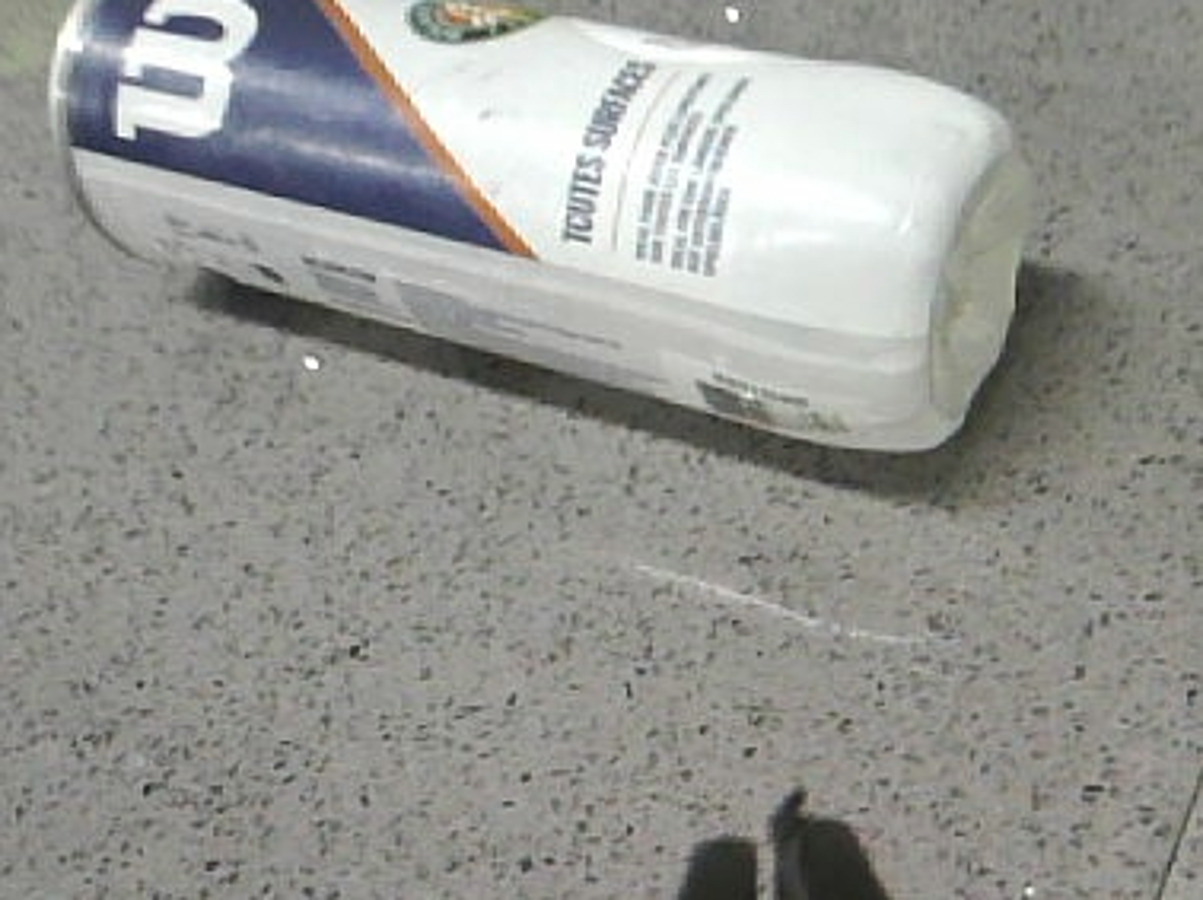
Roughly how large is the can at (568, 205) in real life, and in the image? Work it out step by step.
Actual span ≈ 21.4 cm
Opposite edges: (53, 117), (1013, 282)
Span in pixels = √((1013 − 53)² + (282 − 117)²) = 974 px
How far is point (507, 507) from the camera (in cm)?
34.0
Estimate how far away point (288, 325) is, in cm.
38.7
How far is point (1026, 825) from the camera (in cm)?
27.6
